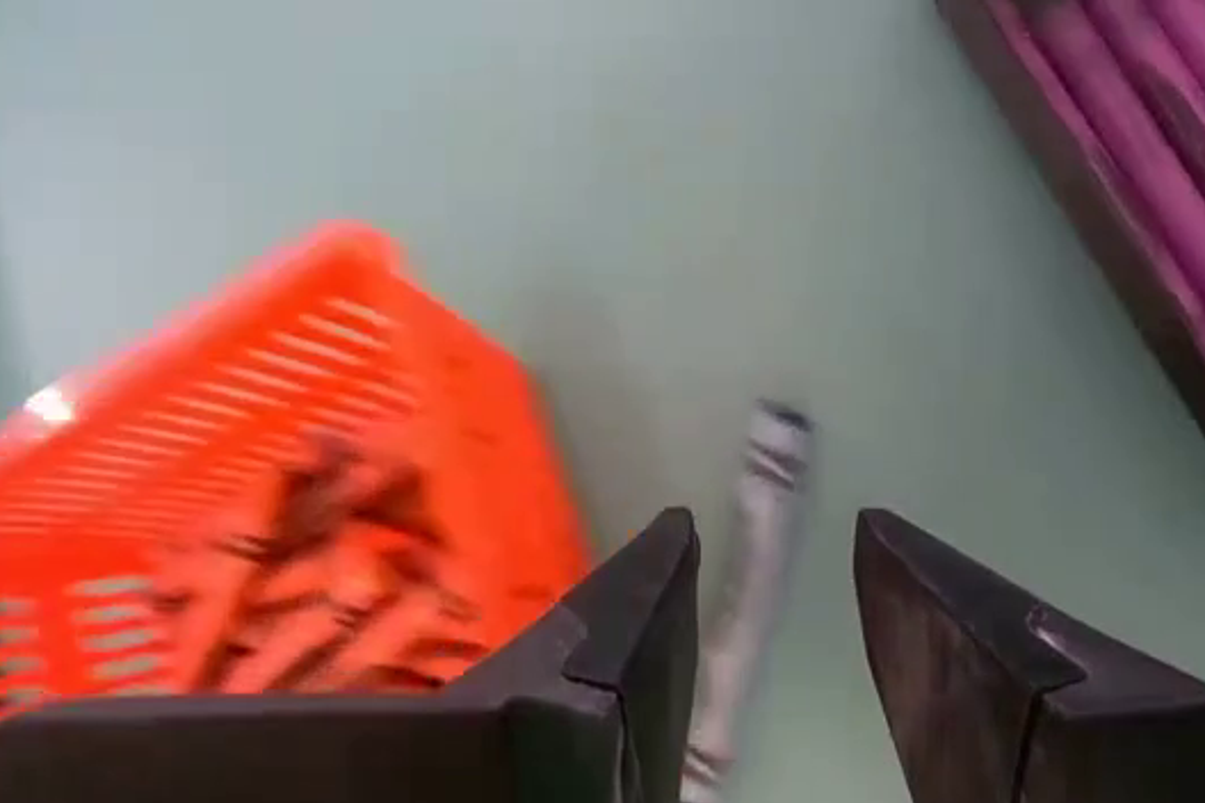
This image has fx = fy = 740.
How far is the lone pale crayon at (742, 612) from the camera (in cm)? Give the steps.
Actual size ~ 1.4 cm
Opposite edges: (719, 608), (779, 620)
Size in pixels = sqrt((779 - 719)**2 + (620 - 608)**2) = 61 px
Depth = focal length * actual size / size in pixels = 740 * 1.4 / 61 = 17.0 cm
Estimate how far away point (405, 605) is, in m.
0.178
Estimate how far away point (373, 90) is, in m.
0.223
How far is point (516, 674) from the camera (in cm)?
6.1
